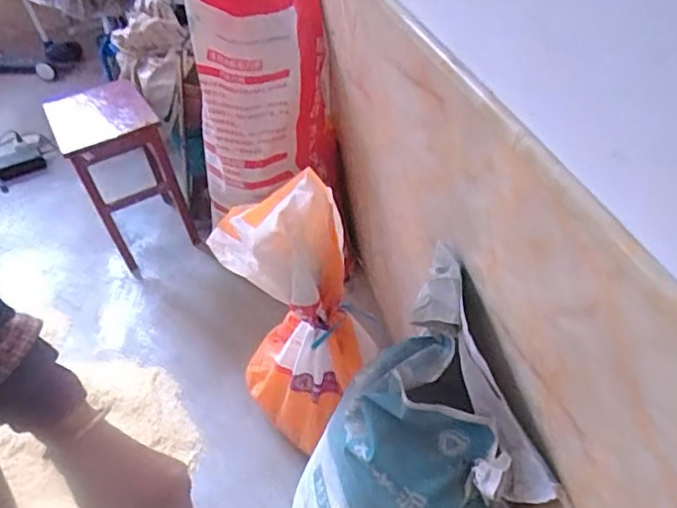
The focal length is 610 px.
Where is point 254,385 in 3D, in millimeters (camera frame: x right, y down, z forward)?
(-196, 306, 1427)

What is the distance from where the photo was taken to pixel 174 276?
6.201ft

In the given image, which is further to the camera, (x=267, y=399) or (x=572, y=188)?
(x=267, y=399)

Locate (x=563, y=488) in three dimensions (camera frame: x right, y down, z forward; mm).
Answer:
(259, 270, 686)

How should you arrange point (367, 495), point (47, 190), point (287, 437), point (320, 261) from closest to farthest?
1. point (367, 495)
2. point (320, 261)
3. point (287, 437)
4. point (47, 190)

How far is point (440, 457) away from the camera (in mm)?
847

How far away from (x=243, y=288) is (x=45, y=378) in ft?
4.702

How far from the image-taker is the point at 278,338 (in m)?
1.474

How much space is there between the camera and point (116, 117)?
161.2 centimetres

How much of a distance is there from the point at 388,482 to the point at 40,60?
2.438m

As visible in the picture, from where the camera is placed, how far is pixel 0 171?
2.197 metres

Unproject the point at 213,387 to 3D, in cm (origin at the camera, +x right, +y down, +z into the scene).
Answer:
(-31.1, 33.3, 153.6)

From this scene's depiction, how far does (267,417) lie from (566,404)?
2.990 ft

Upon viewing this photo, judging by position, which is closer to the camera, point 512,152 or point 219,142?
point 512,152

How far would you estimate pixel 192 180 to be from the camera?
6.433 ft

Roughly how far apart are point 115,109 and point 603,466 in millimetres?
1462

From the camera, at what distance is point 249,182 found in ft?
4.837

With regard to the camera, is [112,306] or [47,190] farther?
[47,190]

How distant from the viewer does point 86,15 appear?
6.026 ft

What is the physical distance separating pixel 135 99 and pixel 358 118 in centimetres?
68.4

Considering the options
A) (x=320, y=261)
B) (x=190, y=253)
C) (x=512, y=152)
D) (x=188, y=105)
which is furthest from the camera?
(x=190, y=253)

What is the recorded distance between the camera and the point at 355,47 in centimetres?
114.8

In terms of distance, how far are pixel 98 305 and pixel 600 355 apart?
1565 millimetres
